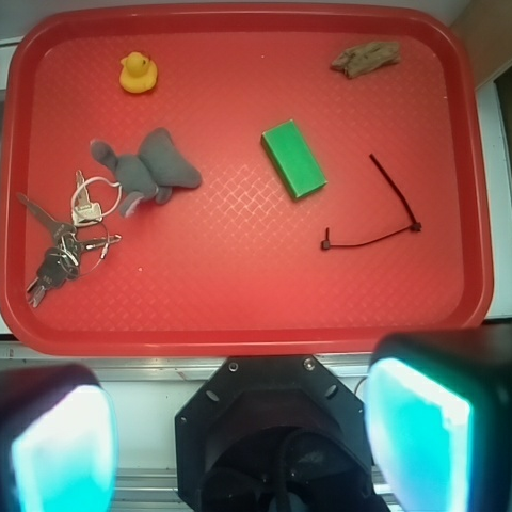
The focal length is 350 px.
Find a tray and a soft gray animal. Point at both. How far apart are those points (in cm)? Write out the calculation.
Tray: at (239, 335), depth ≈ 27.8 cm
Soft gray animal: at (145, 169), depth ≈ 25.8 cm
Gap across the image ≈ 14.4 cm
Depth gap = 27.8 − 25.8 = 2.0 cm
Straight-line distance = √(gap across the image² + depth gap²) = √(14.4² + 2.0²) = 14.5 cm
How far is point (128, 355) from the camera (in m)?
0.27
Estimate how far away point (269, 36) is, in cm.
30.6
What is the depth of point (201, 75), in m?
0.30
